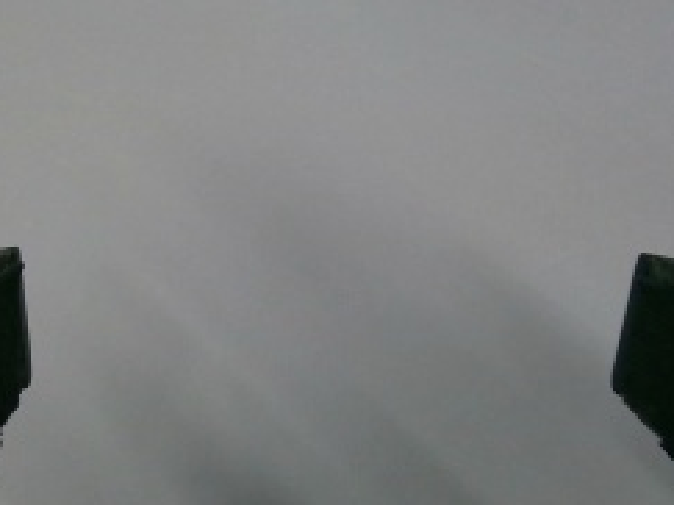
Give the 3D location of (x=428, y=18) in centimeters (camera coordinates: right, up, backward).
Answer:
(3.2, 8.4, -21.8)

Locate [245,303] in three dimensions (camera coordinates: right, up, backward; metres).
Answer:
(-0.024, -0.013, -0.152)

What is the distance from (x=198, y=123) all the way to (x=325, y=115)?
40mm

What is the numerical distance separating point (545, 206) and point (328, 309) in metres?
0.068

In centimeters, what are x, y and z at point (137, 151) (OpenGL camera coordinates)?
(-6.1, 3.1, -17.8)

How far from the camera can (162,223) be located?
0.164m

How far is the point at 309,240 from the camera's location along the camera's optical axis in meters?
0.164

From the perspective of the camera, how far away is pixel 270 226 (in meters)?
0.165

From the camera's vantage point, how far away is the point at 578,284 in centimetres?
16.1

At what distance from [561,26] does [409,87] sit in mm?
64

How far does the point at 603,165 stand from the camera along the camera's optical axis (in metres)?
0.183

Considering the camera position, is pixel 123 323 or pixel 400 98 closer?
pixel 123 323

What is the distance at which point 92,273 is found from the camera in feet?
0.504

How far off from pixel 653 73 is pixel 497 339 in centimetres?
11.5

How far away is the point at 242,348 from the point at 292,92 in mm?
90

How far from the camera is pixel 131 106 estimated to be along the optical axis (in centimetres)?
18.8

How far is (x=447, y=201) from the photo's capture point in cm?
17.3

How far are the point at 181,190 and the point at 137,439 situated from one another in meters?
0.071

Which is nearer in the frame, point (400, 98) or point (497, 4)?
point (400, 98)

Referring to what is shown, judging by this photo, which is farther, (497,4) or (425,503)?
(497,4)

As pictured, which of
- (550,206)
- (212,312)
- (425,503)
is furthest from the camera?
(550,206)

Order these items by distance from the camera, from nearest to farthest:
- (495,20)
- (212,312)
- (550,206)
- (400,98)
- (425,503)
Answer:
(425,503) → (212,312) → (550,206) → (400,98) → (495,20)

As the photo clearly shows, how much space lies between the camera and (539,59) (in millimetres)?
208
